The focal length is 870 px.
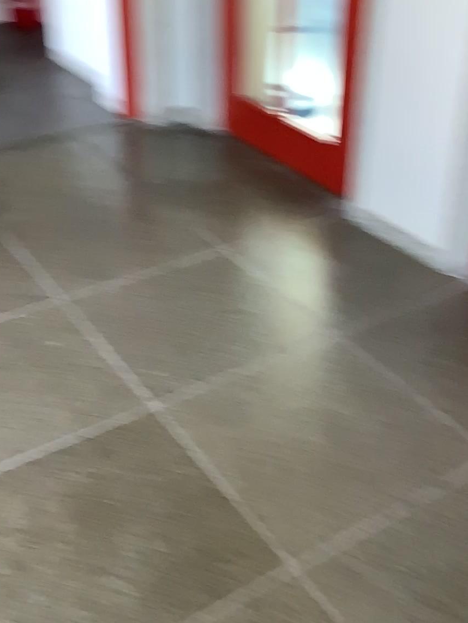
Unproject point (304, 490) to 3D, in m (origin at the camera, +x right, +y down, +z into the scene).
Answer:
(0.18, 0.45, 2.26)

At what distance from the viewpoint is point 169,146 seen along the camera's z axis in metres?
4.23

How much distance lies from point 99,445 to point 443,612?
3.22ft

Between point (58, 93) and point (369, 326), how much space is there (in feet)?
8.54

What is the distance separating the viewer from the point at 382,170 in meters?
3.40

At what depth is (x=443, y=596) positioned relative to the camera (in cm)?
199

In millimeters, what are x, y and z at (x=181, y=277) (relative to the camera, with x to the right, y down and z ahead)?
(-190, -124, 3156)

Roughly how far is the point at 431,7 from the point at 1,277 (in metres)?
1.78

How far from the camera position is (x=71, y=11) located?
14.5ft

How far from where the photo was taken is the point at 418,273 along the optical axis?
319 cm

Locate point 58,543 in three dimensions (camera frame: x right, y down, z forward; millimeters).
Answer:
(-411, 541, 2120)

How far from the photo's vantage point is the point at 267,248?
3336mm

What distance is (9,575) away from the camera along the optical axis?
2.04 meters

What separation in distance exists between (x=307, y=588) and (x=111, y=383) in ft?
3.01

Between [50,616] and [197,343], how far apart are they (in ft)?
3.49

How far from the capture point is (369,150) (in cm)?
344

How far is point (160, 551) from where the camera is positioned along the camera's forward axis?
2095mm
